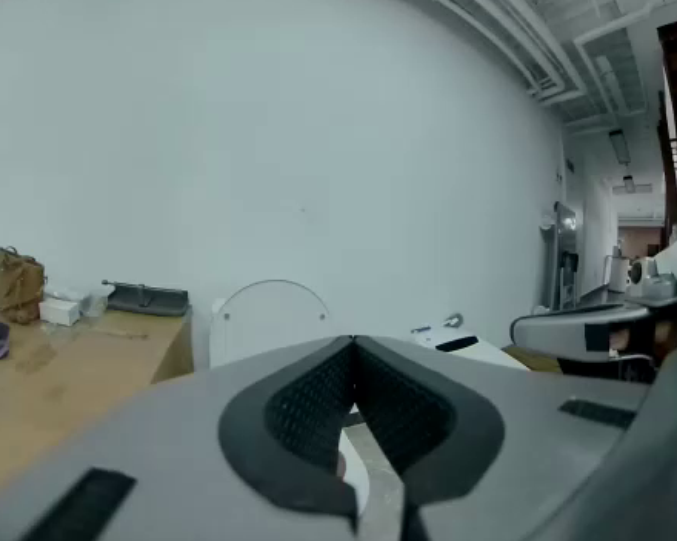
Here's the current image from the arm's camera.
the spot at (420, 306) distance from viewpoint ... 117.7 centimetres.
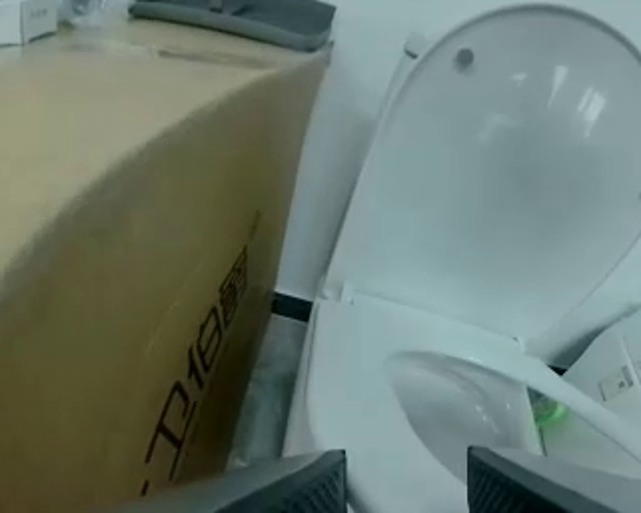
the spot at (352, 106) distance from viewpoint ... 49.3 centimetres.
